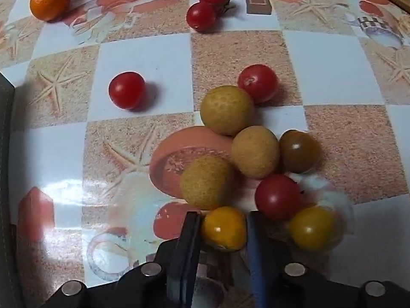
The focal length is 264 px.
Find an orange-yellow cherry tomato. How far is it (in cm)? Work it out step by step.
Pixel: (224, 227)
Endpoints: (224, 206), (224, 252)
Size in the image = 252 − 206 = 46 px
Physical size ≈ 2.1 cm
Depth = focal length × physical size ÷ size in the image = 264 × 2.1 ÷ 46 = 12.1 cm
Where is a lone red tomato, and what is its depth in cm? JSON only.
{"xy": [126, 90], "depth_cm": 13.4}
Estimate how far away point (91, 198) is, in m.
0.129
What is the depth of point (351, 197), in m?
0.137
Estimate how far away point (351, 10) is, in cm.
19.1
